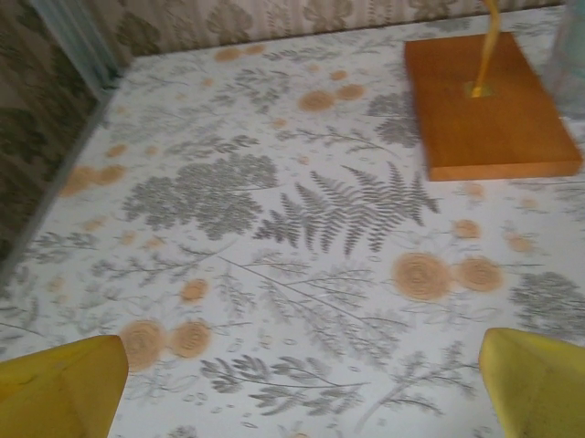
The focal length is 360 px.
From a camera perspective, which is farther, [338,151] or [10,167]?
[10,167]

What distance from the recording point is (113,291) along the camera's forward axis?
0.294 m

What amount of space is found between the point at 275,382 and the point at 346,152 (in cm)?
21.9

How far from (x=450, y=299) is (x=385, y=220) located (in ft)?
0.266

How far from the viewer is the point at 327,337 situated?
24.7 cm

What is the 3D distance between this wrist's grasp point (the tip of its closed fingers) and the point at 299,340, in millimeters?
162

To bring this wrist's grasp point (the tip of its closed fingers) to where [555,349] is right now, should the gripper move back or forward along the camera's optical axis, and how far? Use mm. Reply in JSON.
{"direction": "back", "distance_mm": 18}

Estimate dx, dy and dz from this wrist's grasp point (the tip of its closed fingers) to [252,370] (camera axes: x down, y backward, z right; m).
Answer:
(0.068, -0.147, -0.031)

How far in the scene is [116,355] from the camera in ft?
0.297

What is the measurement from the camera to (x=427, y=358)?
0.754 feet

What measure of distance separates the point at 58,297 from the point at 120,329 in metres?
0.073

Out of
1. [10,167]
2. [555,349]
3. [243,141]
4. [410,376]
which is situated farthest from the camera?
[10,167]

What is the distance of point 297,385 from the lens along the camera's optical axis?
23.1cm

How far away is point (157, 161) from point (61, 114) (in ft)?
0.736

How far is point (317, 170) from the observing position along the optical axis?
0.343 m

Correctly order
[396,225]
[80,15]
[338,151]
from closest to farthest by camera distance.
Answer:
[396,225] → [338,151] → [80,15]

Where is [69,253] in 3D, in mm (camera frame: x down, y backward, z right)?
(31, -326, -210)

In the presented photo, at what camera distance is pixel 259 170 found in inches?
13.97

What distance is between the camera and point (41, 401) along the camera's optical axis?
0.066 meters

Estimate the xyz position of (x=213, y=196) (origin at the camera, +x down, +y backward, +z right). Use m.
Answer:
(-0.022, -0.342, -0.079)

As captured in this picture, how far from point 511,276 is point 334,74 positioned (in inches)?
11.98

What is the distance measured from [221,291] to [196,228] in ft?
0.233

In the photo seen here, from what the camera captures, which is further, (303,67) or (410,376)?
(303,67)

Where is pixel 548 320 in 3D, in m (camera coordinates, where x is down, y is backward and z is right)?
(0.067, -0.232, 0.167)

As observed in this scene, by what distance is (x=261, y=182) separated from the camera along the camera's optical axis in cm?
34.5

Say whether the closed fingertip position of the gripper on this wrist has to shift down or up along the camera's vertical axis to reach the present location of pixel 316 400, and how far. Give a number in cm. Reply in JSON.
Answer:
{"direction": "down", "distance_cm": 8.0}

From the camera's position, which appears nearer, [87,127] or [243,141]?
[243,141]
